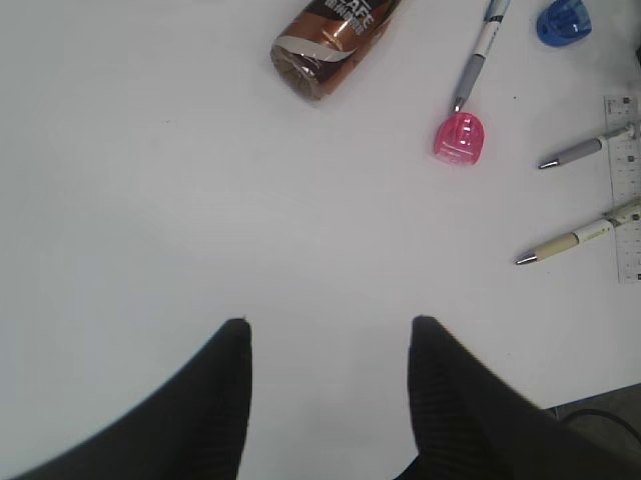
Q1. Say which is more distant from the camera: the surface at (256,45) or the surface at (540,431).
A1. That would be the surface at (256,45).

Q2. How far is the surface at (596,34) from where the picture was taken?
A2. Depth: 0.433 m.

Q3. The surface at (84,411) and the surface at (540,431): distance?
A3. Looks like 0.401 m.

Q4. How far from the camera would you say the surface at (324,320) is?
A4. The surface at (324,320) sits about 0.404 m away.

Q5. How far does the camera sit from the surface at (84,411)?
A5. Roughly 0.389 m.

Q6. What is the depth value of the surface at (238,284)?
A6. That's 0.401 m.

Q7. Is the surface at (91,112) nearer than 0.8 m to the camera or not? Reply YES or NO.
A7. YES

